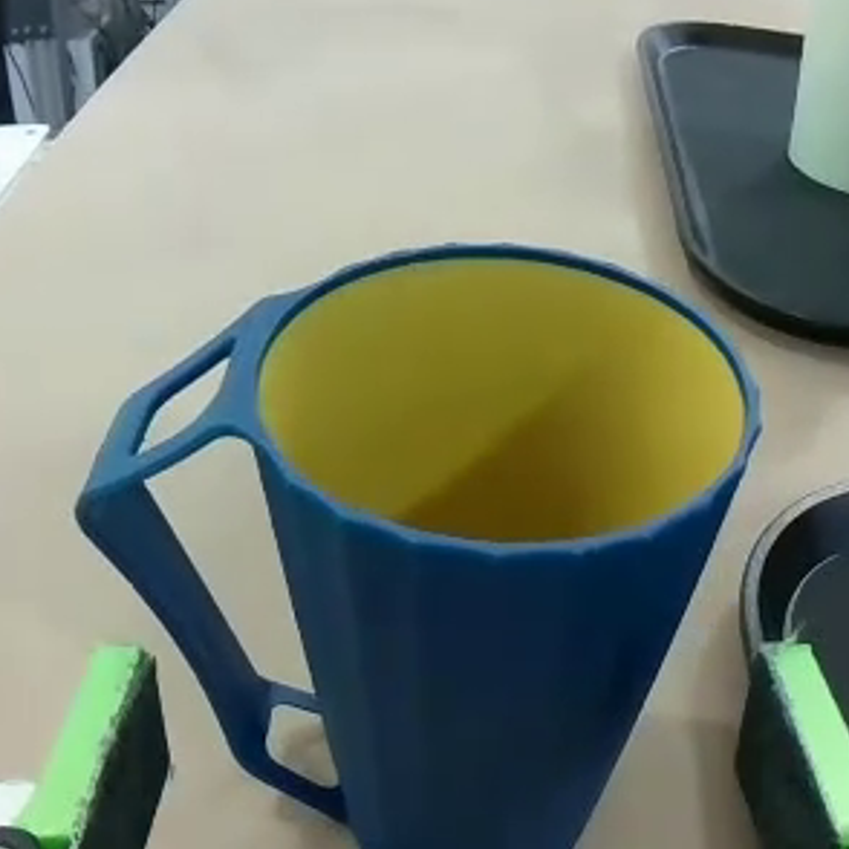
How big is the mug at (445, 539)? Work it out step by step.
True size ≈ 9.6 cm
Edges: (138, 396), (669, 644)
Size in pixels = √((669 - 138)² + (644 - 396)²) = 586 px
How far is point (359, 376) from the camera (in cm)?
18.5
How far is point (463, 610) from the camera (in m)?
0.134
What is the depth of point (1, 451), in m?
0.310
